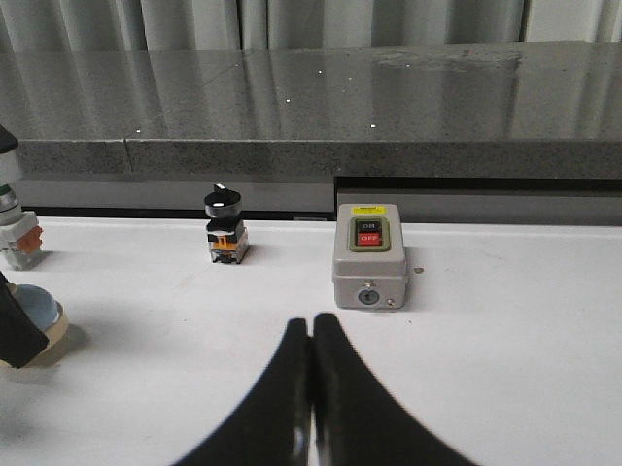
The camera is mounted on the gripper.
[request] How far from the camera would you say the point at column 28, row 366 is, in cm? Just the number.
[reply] 35.4
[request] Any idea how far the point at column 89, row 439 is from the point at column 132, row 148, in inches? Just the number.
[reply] 12.0
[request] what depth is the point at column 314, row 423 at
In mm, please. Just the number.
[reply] 102
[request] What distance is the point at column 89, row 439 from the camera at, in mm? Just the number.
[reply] 300
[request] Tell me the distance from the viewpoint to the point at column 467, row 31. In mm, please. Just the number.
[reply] 1044
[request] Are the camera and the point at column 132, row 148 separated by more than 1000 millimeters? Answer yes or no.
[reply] no
